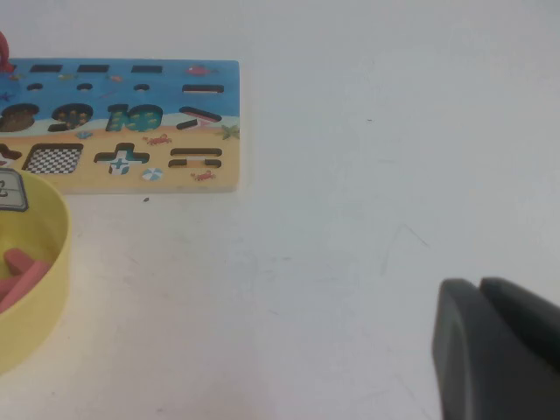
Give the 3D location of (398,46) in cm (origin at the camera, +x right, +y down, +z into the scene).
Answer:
(12.5, -16.8, 52.8)

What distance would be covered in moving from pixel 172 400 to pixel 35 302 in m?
0.074

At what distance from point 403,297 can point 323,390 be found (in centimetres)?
7.4

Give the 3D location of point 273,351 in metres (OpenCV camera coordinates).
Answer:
(0.000, 0.066, 0.258)

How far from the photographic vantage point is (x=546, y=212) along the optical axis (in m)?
0.341

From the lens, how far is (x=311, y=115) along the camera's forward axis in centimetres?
42.6

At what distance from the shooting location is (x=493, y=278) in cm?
29.3

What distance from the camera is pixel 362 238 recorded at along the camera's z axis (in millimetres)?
319

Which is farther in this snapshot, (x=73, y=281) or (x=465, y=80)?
(x=465, y=80)

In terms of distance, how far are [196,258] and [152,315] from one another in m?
0.045

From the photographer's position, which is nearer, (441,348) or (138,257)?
(441,348)

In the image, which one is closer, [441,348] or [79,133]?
[441,348]

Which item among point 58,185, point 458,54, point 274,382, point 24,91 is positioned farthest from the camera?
point 458,54

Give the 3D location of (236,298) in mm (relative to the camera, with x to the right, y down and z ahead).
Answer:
(-19, 44, 282)

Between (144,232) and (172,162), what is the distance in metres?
0.069

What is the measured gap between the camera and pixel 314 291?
0.940ft

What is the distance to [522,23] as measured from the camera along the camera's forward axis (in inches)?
22.92

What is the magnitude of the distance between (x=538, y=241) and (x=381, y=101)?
181 mm

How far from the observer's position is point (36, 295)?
228 millimetres

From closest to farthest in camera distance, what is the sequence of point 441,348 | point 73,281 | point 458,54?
1. point 441,348
2. point 73,281
3. point 458,54

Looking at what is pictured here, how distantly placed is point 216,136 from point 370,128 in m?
0.120

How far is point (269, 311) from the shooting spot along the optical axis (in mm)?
276

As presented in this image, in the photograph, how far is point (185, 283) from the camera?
28.9 centimetres
